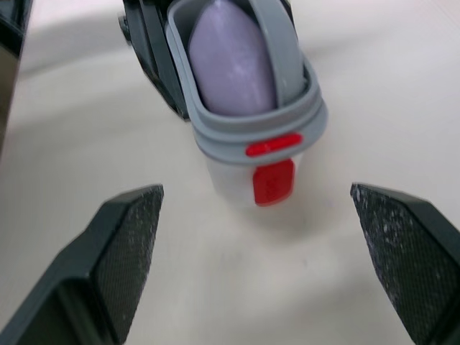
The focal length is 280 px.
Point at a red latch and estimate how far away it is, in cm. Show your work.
Location: (273, 180)
Endpoints: (253, 188), (293, 178)
Size in the image = sqrt((293 - 253)^2 + (188 - 178)^2) = 41 px
Physical size ≈ 1.8 cm
Distance from the camera = focal length * physical size / size in the image = 280 * 1.8 / 41 = 12.3 cm
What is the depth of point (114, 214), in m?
0.07
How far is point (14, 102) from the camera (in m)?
0.27
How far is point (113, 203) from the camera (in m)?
0.07
